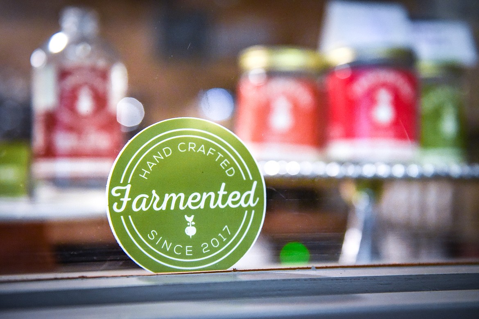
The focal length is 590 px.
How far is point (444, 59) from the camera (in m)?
0.581
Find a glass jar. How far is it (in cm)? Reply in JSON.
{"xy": [372, 106], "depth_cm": 51.8}
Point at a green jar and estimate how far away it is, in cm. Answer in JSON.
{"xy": [442, 113], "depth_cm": 57.7}
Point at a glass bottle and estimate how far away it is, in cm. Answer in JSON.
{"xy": [76, 103], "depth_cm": 52.3}
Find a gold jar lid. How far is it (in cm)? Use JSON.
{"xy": [371, 56], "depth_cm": 52.1}
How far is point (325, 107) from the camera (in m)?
0.571
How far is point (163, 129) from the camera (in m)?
0.369
